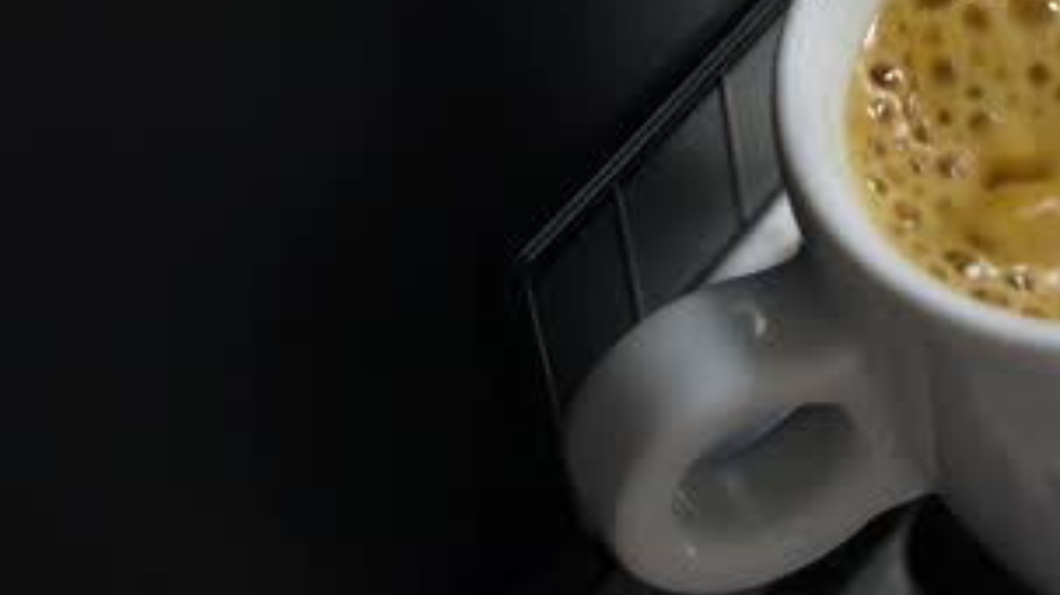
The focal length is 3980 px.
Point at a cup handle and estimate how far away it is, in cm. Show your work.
Position in the image: (732, 435)
Edges: (582, 509), (869, 376)
Apparent span = sqrt((869 - 582)^2 + (509 - 376)^2) = 316 px
True span ≈ 2.7 cm
Depth = focal length * true span / apparent span = 3980 * 2.7 / 316 = 34.0 cm
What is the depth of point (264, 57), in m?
0.30
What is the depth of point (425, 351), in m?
0.33
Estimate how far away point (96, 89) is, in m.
0.29
